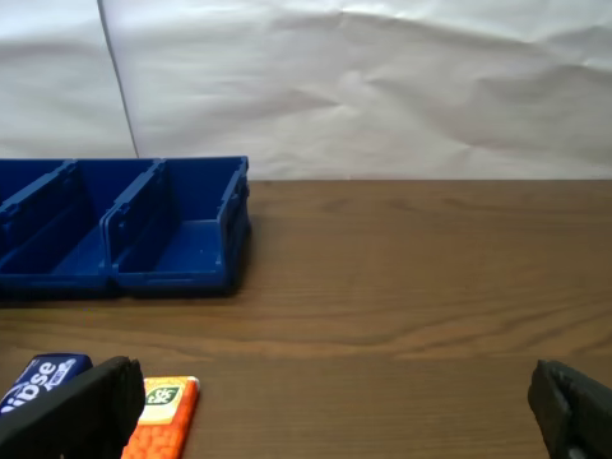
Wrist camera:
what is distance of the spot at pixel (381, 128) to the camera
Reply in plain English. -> The spot at pixel (381, 128) lies at roughly 0.567 m from the camera.
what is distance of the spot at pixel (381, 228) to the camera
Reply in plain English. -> The spot at pixel (381, 228) lies at roughly 0.494 m from the camera.
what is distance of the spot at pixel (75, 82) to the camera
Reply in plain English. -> The spot at pixel (75, 82) lies at roughly 0.563 m from the camera.
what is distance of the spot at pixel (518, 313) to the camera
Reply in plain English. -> The spot at pixel (518, 313) lies at roughly 0.353 m from the camera.
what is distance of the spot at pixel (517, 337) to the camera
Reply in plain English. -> The spot at pixel (517, 337) lies at roughly 0.329 m from the camera.
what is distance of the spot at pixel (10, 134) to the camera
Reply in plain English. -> The spot at pixel (10, 134) lies at roughly 0.610 m from the camera.
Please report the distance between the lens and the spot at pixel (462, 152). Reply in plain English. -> The estimated depth of the spot at pixel (462, 152) from the camera is 0.580 m.
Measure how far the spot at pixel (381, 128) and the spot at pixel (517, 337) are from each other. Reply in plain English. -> The vector from the spot at pixel (381, 128) to the spot at pixel (517, 337) has a length of 0.336 m.
